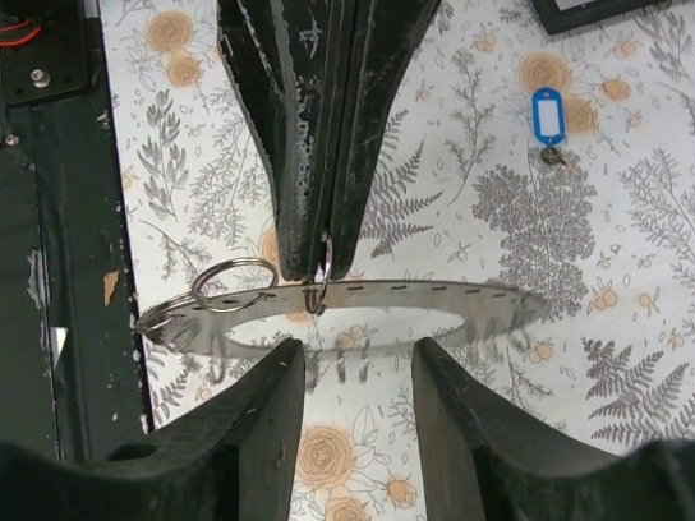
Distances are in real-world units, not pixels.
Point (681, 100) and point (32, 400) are 52.0 cm apart.
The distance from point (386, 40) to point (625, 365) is 32.7 cm.
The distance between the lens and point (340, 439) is 36.2 cm.
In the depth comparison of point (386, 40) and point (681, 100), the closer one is point (386, 40).
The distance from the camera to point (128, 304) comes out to 39.8 cm.
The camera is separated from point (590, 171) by 40.3 cm.
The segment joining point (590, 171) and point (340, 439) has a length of 26.3 cm.
